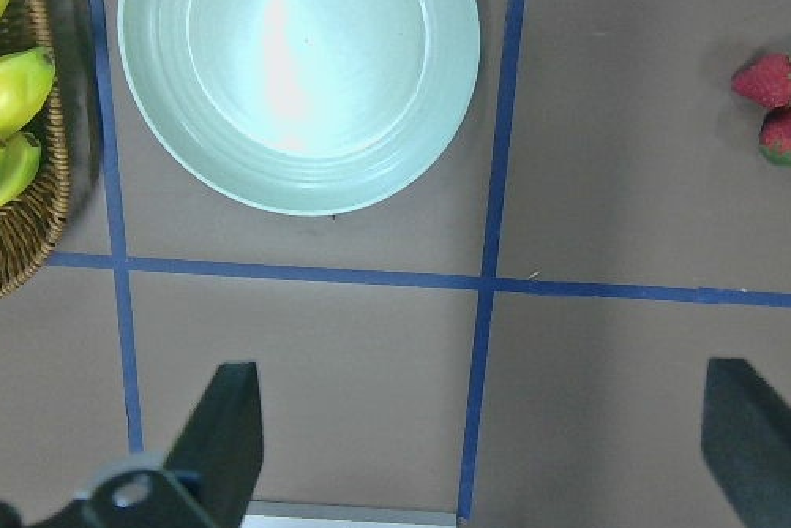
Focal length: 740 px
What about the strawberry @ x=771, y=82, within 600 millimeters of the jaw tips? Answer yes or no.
Yes.
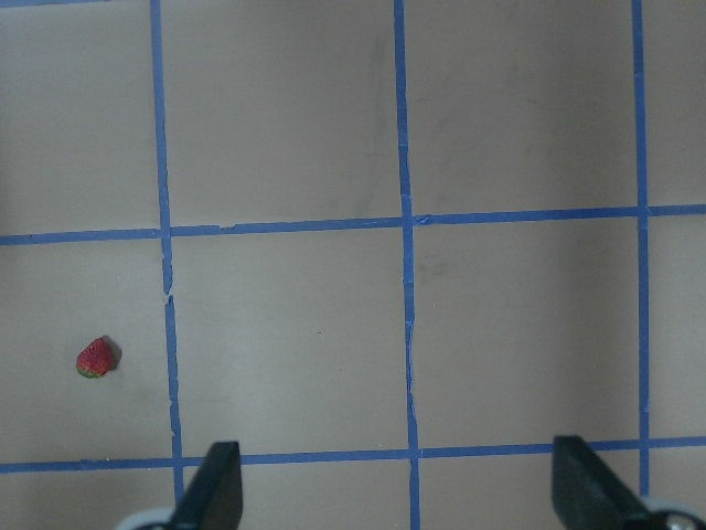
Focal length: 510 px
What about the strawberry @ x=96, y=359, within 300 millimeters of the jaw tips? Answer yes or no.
No.
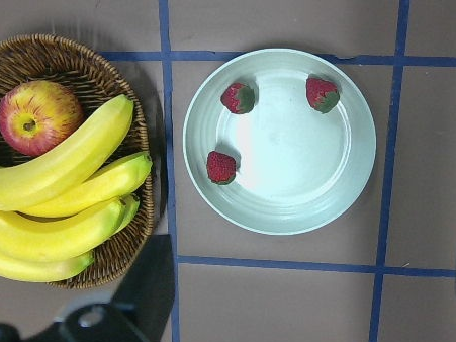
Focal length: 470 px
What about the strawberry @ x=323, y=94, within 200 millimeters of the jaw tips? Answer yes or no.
No.
